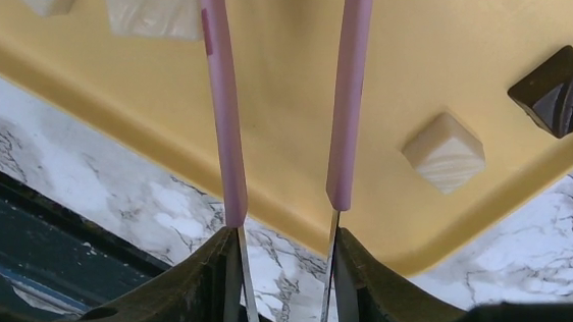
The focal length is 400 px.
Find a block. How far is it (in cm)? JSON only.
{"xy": [447, 155], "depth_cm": 16.8}
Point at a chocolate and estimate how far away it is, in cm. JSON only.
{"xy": [562, 94], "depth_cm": 14.9}
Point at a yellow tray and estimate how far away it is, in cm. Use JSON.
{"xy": [474, 9], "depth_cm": 14.7}
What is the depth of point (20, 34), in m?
0.162
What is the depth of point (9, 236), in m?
0.240
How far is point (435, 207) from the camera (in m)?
0.204
